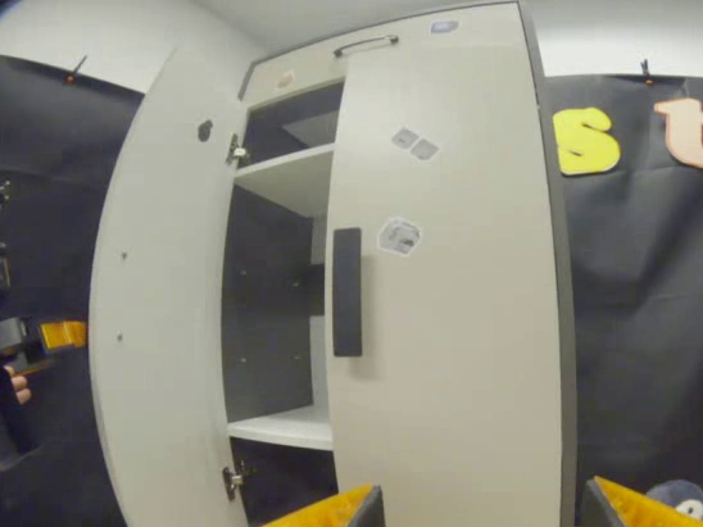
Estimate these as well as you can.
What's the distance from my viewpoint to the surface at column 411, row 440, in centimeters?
40.3
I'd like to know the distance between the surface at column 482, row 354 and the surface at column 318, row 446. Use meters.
0.293
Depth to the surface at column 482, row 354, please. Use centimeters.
39.8
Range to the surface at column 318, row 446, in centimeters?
52.5
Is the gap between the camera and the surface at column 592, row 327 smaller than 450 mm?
nope
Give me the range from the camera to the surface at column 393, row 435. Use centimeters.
41.3
